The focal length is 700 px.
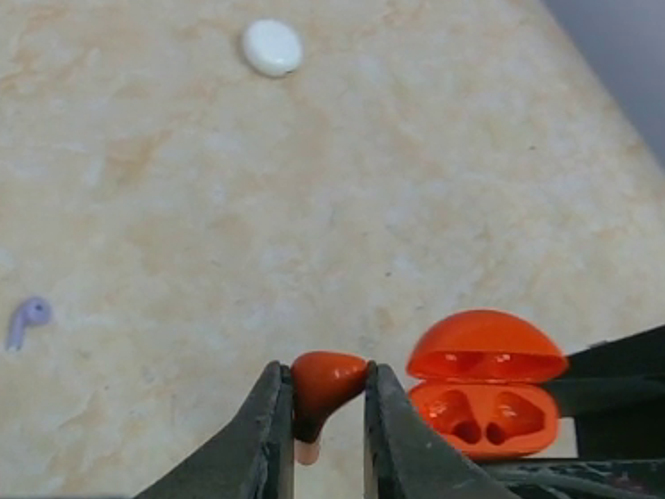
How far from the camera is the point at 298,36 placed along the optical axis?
0.601 metres

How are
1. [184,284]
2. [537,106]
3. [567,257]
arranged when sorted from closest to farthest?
[184,284]
[567,257]
[537,106]

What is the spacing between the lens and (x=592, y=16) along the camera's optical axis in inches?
32.28

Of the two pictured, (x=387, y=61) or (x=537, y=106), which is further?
(x=537, y=106)

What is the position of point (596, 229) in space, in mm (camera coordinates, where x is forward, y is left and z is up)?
(654, -247, 19)

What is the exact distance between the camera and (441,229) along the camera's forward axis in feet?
1.862

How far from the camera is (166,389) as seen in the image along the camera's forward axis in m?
0.409

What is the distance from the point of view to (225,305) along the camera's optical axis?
452mm

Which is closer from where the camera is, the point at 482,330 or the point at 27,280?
the point at 482,330

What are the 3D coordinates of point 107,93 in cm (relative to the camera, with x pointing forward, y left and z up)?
(49.0, 15.6, 10.8)

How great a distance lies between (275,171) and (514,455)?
0.354 m

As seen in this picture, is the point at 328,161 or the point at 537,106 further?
the point at 537,106

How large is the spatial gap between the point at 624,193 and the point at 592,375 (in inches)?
21.09

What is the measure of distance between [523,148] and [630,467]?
0.497 meters

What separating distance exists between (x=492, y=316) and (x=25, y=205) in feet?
1.073

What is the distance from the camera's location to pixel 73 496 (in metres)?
0.360

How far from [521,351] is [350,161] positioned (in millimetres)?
380

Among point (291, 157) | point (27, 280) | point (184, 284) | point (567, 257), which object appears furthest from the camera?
point (567, 257)

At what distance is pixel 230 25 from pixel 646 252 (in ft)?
1.433

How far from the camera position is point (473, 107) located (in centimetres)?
65.9

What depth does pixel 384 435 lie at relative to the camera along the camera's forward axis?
0.101 meters

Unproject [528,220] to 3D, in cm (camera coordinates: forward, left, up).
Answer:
(61.9, -17.3, 2.5)

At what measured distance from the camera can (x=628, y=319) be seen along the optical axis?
615mm
